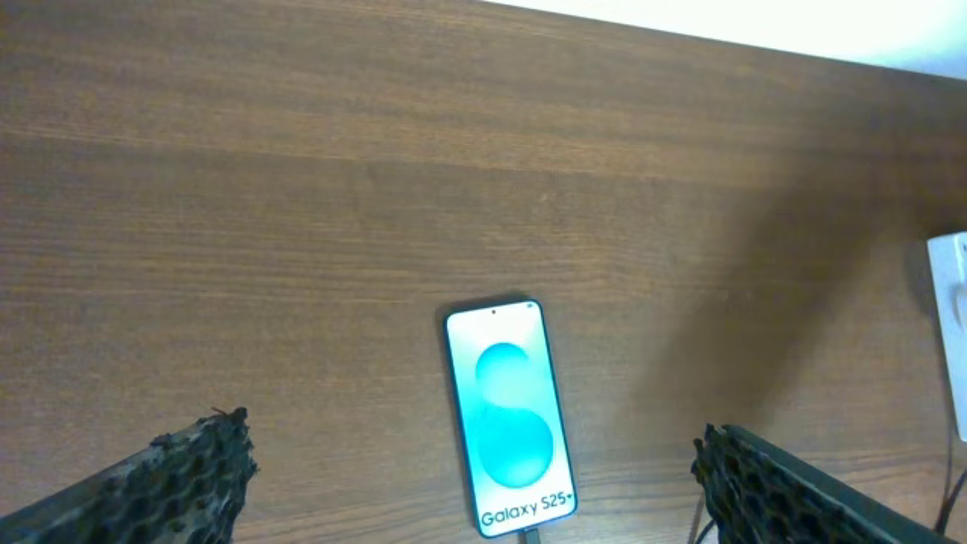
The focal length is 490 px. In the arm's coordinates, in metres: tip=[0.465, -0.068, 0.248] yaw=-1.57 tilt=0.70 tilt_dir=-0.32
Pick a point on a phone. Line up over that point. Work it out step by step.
Phone: at (499, 346)
Where the gripper would land: (385, 393)
Offset right in the picture ≈ 0.079 m
Offset up in the picture ≈ 0.033 m
Picture right, in the arm's axes = (cos(yaw), sin(yaw)) = (cos(-1.57), sin(-1.57)) = (0.001, -1.000)
Picture up, in the arm's axes = (-sin(yaw), cos(yaw)) = (1.000, 0.001)
Move = offset right * picture right + offset up * picture up = 0.079 * (0.001, -1.000) + 0.033 * (1.000, 0.001) = (0.033, -0.079) m
Goal = tip + move = (0.465, -0.068) + (0.033, -0.079) = (0.498, -0.147) m
Distance to move = sqrt(0.033^2 + (-0.079)^2) = 0.086 m
Lined up before moving (within 0.02 m)? 0.086 >= 0.02, so no
